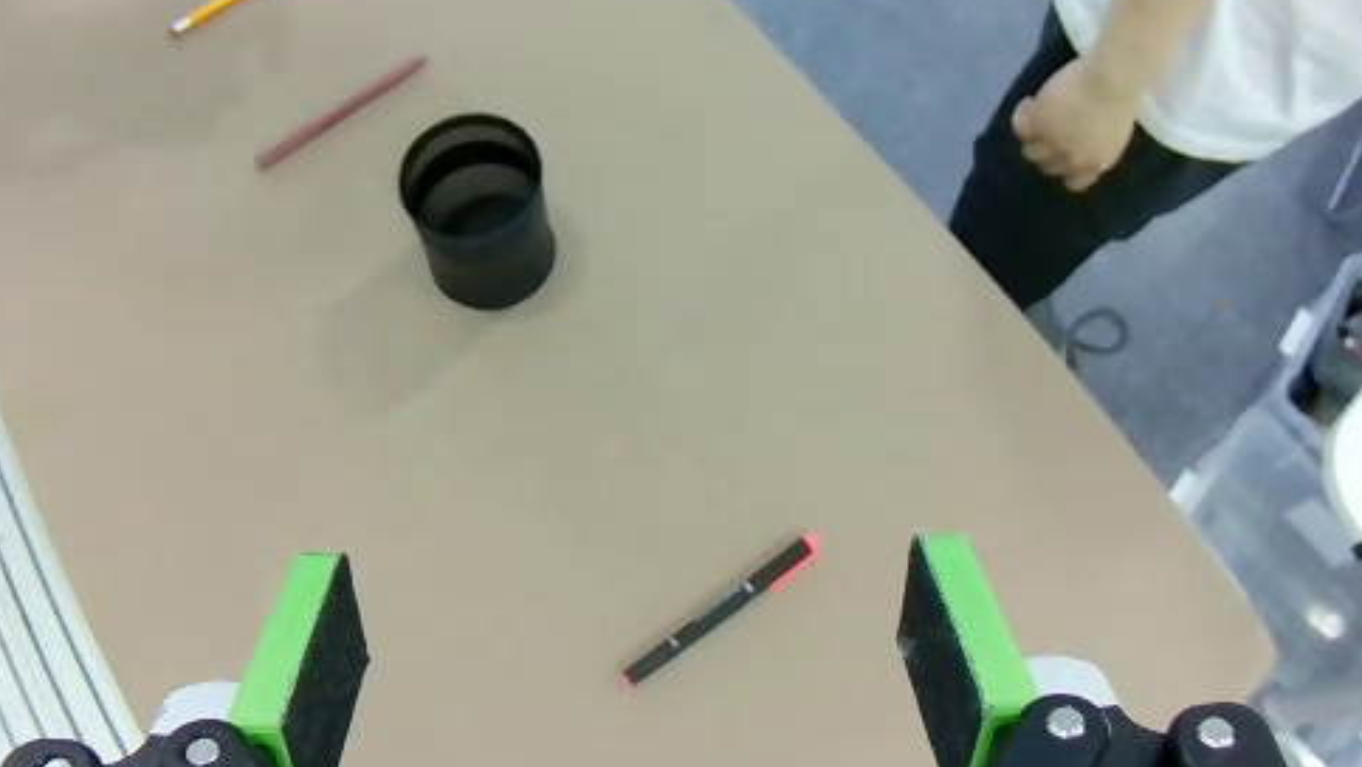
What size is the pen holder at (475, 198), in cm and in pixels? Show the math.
True span ≈ 11.9 cm
Edge pixels: (459, 116), (492, 308)
Span in the image = √((492 - 459)² + (308 - 116)²) = 195 px
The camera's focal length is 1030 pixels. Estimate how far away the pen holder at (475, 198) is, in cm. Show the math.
Distance from the camera = focal length · true span / span in the image = 1030 · 11.9 / 195 = 62.9 cm
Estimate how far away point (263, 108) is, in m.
0.707
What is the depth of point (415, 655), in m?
0.552
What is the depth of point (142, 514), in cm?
58.7
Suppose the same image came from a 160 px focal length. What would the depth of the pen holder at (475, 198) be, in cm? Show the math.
Distance from the camera = focal length · true span / span in the image = 160 · 11.9 / 195 = 9.8 cm
